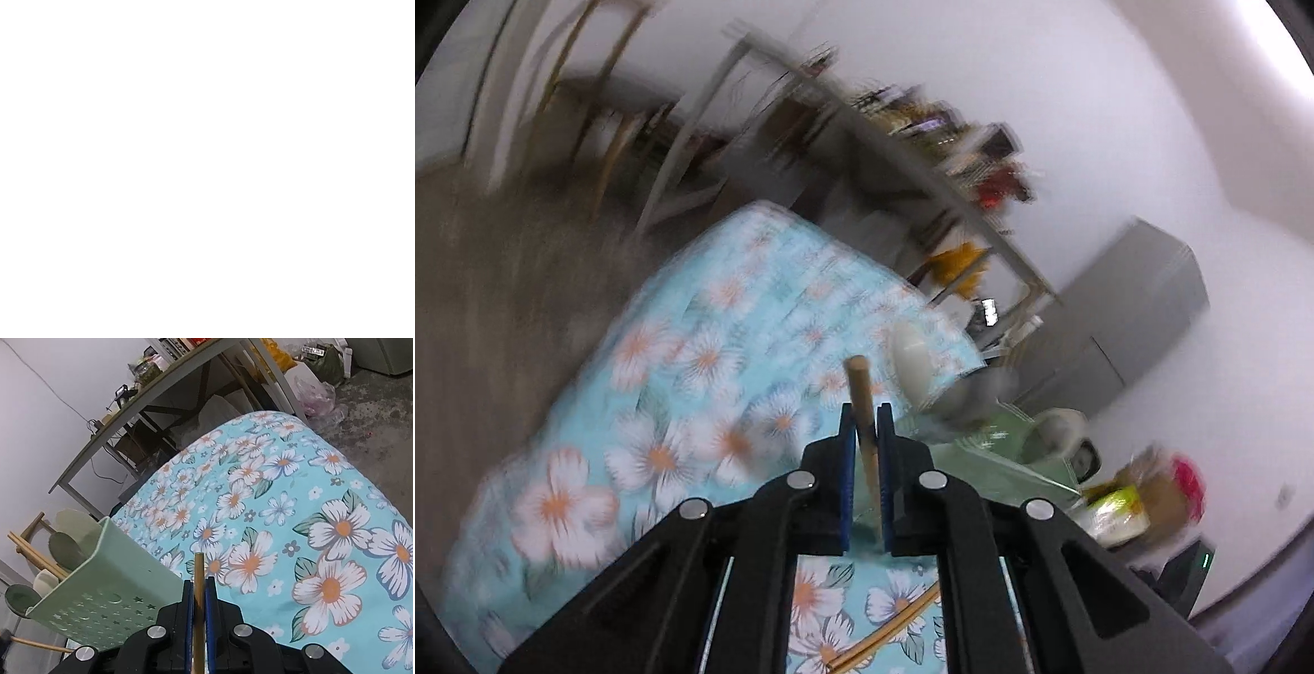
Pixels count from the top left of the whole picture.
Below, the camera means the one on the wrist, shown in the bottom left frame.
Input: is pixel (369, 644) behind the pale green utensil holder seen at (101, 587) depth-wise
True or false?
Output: false
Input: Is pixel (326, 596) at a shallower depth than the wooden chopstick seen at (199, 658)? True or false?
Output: false
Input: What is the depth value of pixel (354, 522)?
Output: Pixel (354, 522) sits about 19.1 centimetres away.
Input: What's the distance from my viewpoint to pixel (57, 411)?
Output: Roughly 189.1 centimetres from the viewpoint.
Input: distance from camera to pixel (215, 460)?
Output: 48.0 centimetres.
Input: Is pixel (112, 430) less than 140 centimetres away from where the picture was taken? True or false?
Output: true
